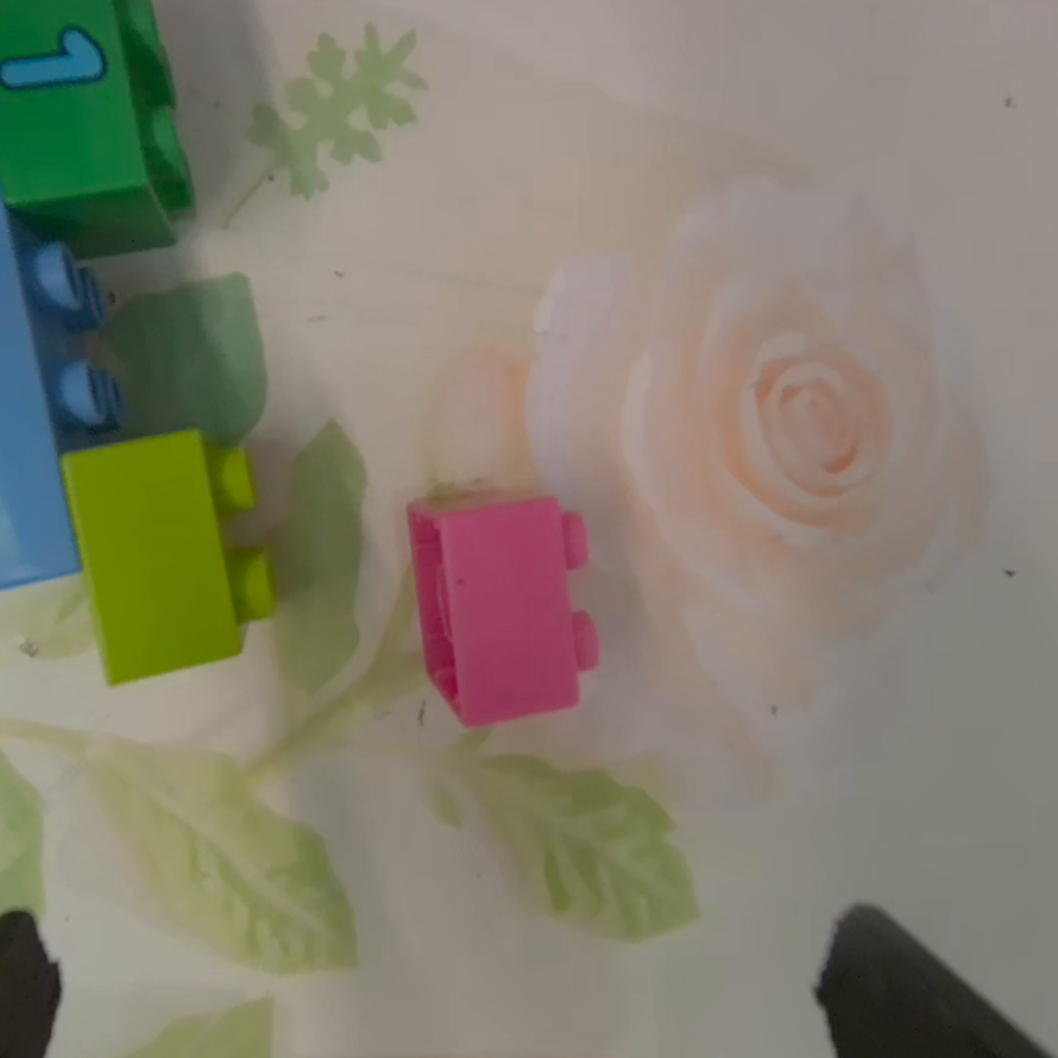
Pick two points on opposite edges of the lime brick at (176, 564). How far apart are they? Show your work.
Real size ≈ 3.2 cm
Edge pixels: (149, 436), (199, 665)
Size in the image = √((199 − 149)² + (665 − 436)²) = 234 px
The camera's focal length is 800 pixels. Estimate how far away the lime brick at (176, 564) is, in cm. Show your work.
Depth = focal length × real size ÷ size in the image = 800 × 3.2 ÷ 234 = 10.9 cm
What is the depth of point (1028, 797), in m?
0.182
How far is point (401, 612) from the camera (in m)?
0.155
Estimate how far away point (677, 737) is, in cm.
16.6
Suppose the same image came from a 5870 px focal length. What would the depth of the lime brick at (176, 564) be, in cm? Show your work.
Depth = focal length × real size ÷ size in the image = 5870 × 3.2 ÷ 234 = 80.3 cm
